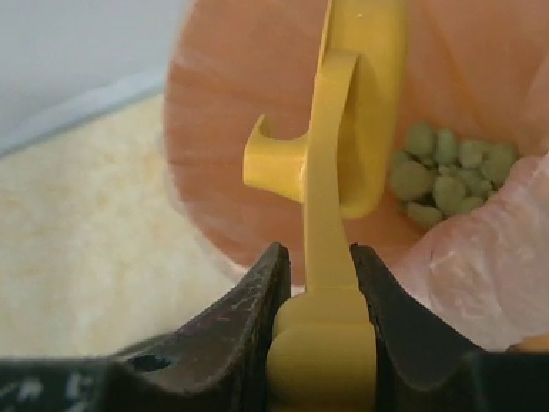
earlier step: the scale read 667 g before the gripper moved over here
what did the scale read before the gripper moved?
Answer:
it read 667 g
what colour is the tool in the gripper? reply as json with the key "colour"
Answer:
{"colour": "yellow"}
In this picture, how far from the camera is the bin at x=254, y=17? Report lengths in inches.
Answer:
13.8 in
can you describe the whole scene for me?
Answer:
a dark gripper is holding a yellow plastic tool that looks like a scoop over an orange-pink bin with a thin plastic liner. there's a small pile of greenish-grey clumps at the bottom of the bin. the bin sits on a pale beige floor, with a whitish-grey surface behind it.
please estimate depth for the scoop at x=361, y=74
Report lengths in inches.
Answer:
7.1 in
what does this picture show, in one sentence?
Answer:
a gripper holding a yellow scoop-like tool over a lined bin with some greenish-grey clumps in it.
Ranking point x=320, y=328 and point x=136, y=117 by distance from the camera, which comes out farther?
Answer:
Point x=136, y=117
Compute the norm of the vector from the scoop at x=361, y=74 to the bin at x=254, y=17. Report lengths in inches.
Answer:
7.5 in
